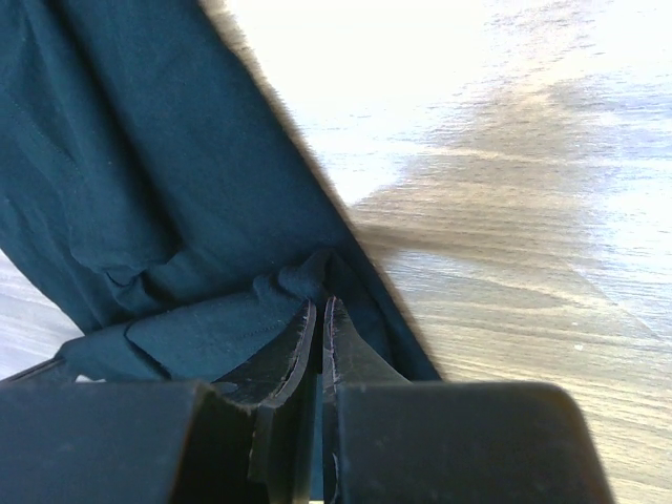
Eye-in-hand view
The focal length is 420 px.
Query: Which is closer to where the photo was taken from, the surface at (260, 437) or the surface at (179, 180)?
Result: surface at (260, 437)
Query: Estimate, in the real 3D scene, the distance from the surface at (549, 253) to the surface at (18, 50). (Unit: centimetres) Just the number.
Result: 25.9
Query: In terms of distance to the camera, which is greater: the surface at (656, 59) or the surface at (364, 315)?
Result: surface at (364, 315)
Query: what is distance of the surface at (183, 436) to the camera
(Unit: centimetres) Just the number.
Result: 3.5
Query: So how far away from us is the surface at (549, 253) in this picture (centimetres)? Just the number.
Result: 14.6
